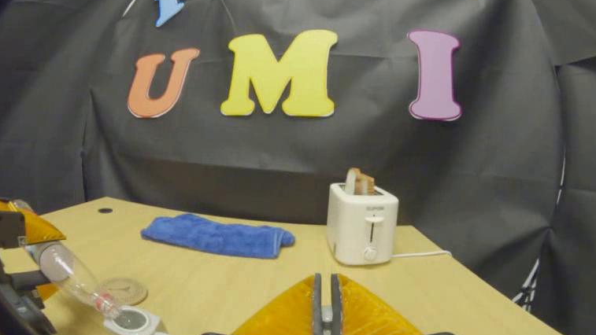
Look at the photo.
Depth of the spot at column 338, row 193 from the viewer (centimeters)?
Depth: 54 centimeters.
closer one? the spot at column 369, row 255 / the spot at column 463, row 100
The spot at column 369, row 255 is closest.
Estimate the distance from the camera to the spot at column 537, row 222. Measure in centimeters.
About 52 centimeters.
Work out whether the spot at column 105, row 202 or the spot at column 491, row 101 is the more distant one.
It's the spot at column 105, row 202.
distance from the spot at column 463, row 100 to the spot at column 369, row 255 (centimeters)?
approx 52 centimeters
